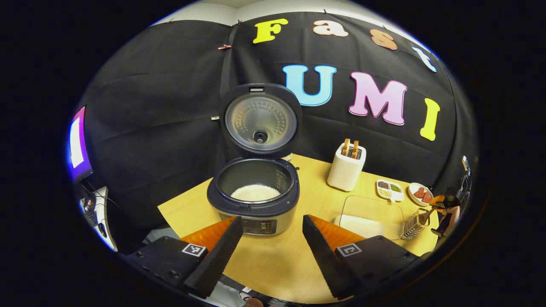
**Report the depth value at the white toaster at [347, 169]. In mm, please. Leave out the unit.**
461

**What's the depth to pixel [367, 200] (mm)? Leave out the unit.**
434

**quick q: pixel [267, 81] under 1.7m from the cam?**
yep

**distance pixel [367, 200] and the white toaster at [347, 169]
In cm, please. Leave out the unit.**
19

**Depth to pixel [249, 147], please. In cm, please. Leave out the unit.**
43

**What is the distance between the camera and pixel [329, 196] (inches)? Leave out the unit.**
19

